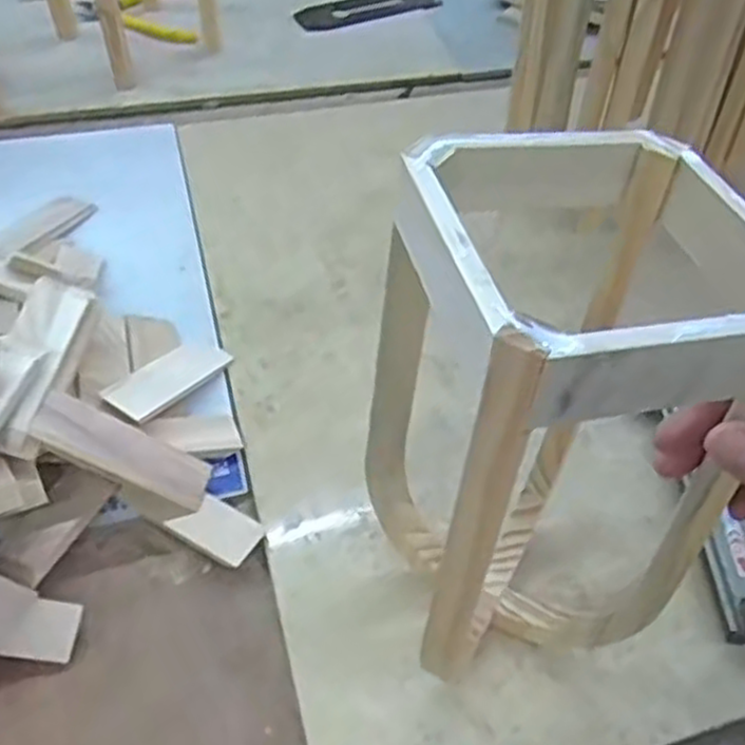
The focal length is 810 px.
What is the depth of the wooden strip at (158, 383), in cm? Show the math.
Endpoints: (115, 410), (220, 348)
Physical size ≈ 7.7 cm
Size in pixels = √((220 - 115)² + (410 - 348)²) = 122 px
Distance from the camera = focal length · physical size / size in pixels = 810 · 7.7 / 122 = 51.1 cm
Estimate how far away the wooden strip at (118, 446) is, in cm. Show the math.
Endpoints: (36, 414), (205, 491)
Physical size ≈ 10.2 cm
Size in pixels = √((205 - 36)² + (491 - 414)²) = 186 px
Distance from the camera = focal length · physical size / size in pixels = 810 · 10.2 / 186 = 44.4 cm
